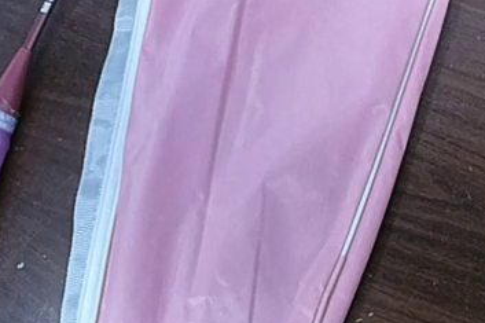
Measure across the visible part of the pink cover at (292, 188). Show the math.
Physical span ≈ 11.9 cm
Opposite edges: (126, 157), (385, 206)
Span in the image = √((385 - 126)² + (206 - 157)²) = 264 px
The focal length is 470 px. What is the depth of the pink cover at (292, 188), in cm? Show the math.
Depth = focal length · physical span / span in the image = 470 · 11.9 / 264 = 21.2 cm
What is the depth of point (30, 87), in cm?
25.9
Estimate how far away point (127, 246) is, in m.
0.200
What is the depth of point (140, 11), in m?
0.218
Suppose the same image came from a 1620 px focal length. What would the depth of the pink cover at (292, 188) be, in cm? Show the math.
Depth = focal length · physical span / span in the image = 1620 · 11.9 / 264 = 73.0 cm
